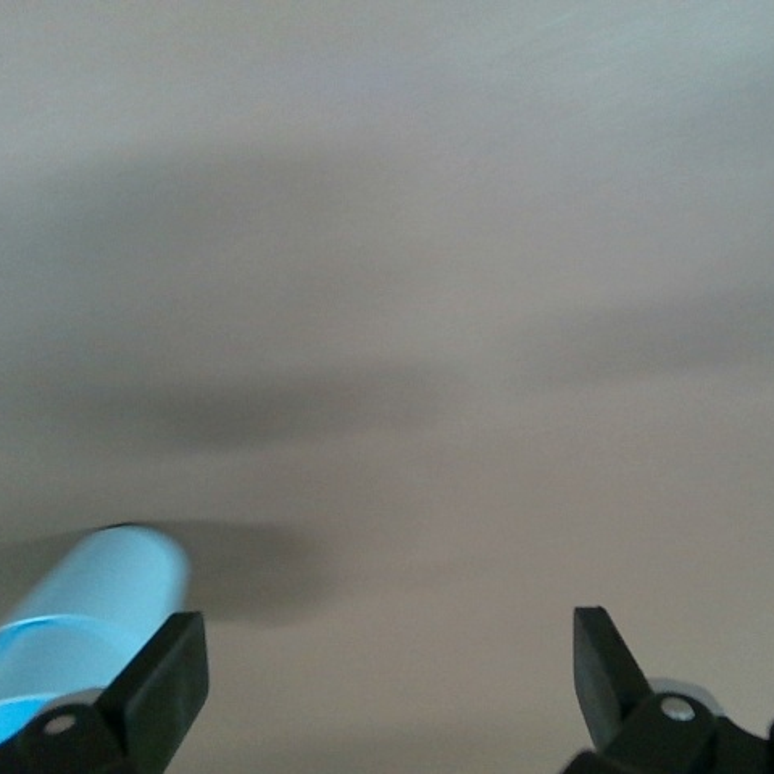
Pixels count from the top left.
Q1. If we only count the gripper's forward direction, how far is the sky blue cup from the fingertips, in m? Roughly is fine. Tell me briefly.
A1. Still 0.13 m.

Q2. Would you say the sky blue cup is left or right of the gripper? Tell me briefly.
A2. Left, that's it.

